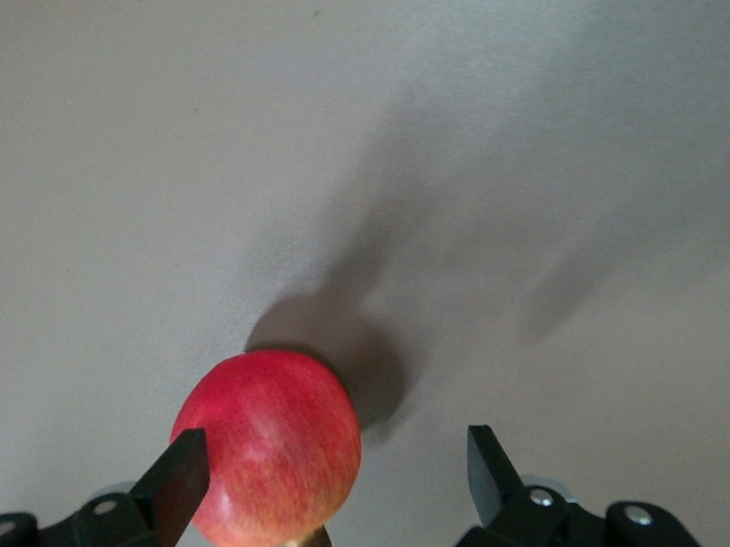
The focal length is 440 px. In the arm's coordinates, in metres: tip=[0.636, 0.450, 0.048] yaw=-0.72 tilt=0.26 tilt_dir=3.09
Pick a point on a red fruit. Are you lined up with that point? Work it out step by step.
Red fruit: pixel (275, 413)
Going straight down, the gripper lands at: (338, 435)
Gap right in the image: about -0.019 m
Gap up in the image: about 0.015 m
Image right, in the arm's axes = (cos(yaw), sin(yaw)) = (cos(-0.72), sin(-0.72)) = (0.752, -0.659)
Image up, in the arm's axes = (-sin(yaw), cos(yaw)) = (0.659, 0.752)
Move = gap right * image right + gap up * image up = -0.019 * (0.752, -0.659) + 0.015 * (0.659, 0.752) = (-0.004, 0.024) m
New position = tip + move = (0.636, 0.450) + (-0.004, 0.024) = (0.632, 0.474) m
Length of the move = sqrt((-0.004)^2 + 0.024^2) = 0.024 m
Lined up (within 0.02 m)? 0.024 >= 0.02, so no
